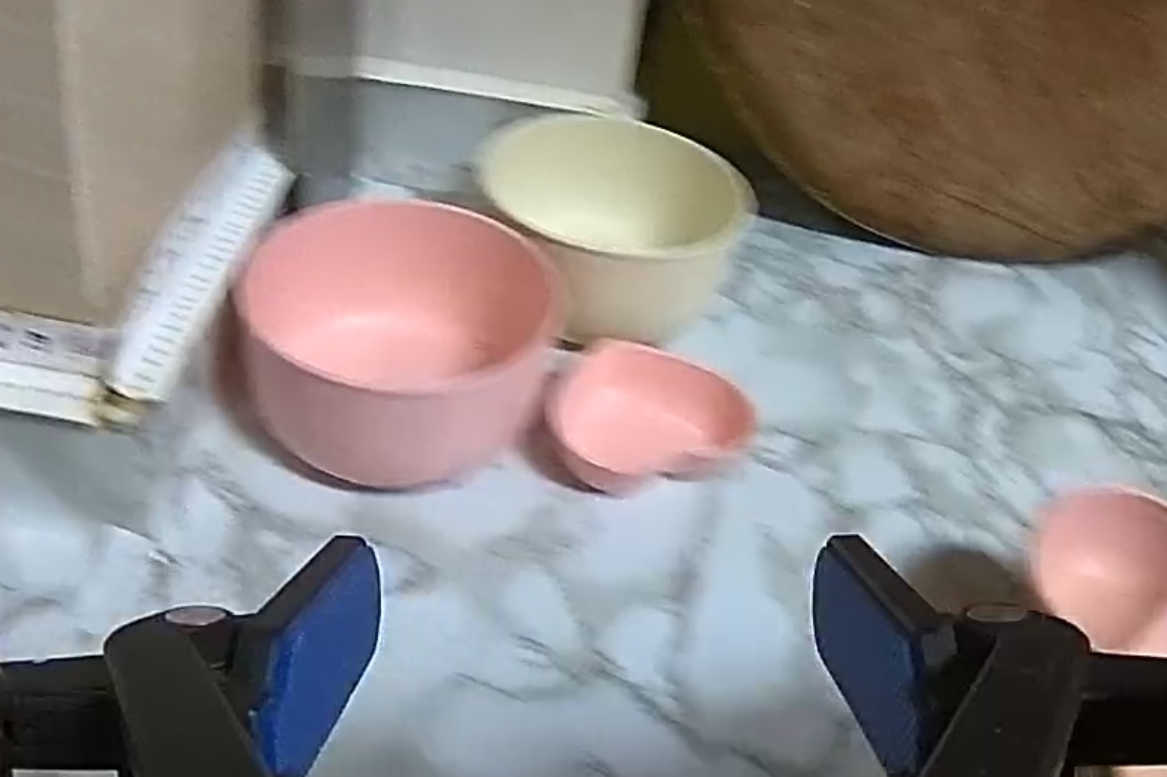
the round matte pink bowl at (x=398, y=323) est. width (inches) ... 4.0
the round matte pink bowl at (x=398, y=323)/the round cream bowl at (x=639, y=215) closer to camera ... round matte pink bowl
